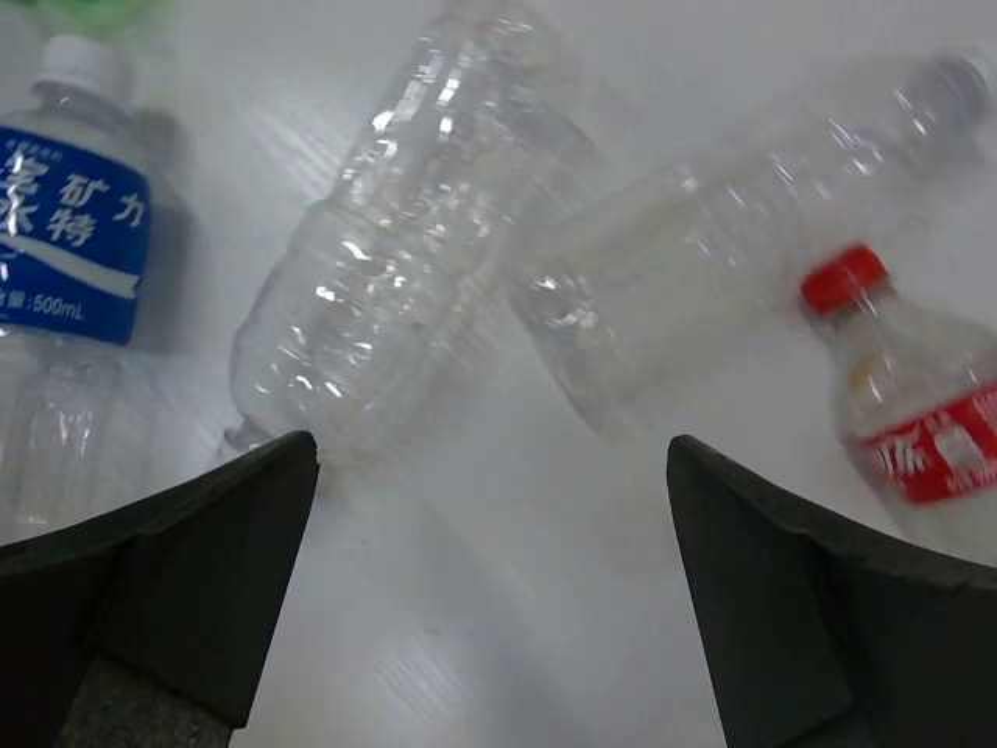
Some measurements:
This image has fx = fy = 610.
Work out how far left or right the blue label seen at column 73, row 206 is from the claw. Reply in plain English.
Just about 6.0 inches to the left.
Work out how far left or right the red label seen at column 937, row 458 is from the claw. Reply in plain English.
Just about 6.1 inches to the right.
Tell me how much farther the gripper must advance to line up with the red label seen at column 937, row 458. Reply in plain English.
Approximately 1.3 inches.
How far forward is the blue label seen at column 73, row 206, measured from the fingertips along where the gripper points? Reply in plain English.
4.0 inches in the pointing direction.
